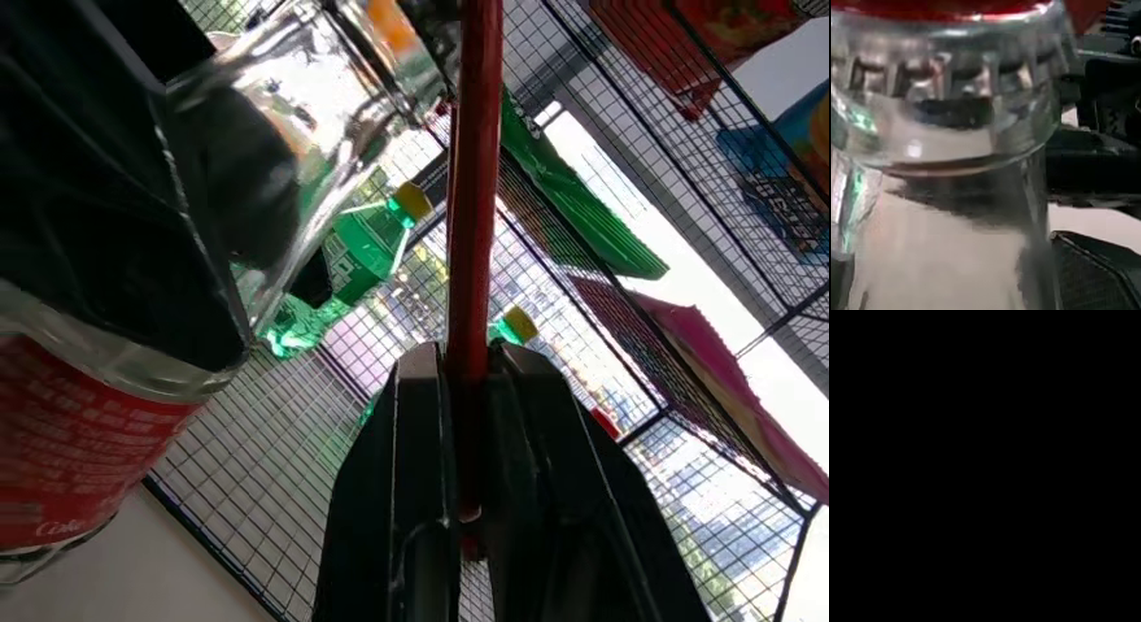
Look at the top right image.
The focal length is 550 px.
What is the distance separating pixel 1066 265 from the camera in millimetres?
93

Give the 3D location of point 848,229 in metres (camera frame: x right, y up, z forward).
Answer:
(-0.020, -0.011, 0.078)

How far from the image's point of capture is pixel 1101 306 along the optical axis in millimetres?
82

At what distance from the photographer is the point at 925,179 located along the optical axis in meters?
0.07

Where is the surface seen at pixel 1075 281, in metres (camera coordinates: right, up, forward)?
(0.014, -0.020, 0.090)

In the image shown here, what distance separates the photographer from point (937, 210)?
76 millimetres

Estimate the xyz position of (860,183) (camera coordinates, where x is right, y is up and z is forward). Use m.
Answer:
(-0.018, -0.004, 0.076)

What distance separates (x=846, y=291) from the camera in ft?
0.26

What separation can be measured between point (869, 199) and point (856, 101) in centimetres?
1.5

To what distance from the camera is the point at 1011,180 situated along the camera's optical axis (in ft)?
0.25

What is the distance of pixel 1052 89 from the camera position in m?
0.08

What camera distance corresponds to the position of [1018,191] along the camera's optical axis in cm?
7.8

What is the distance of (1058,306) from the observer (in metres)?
0.09
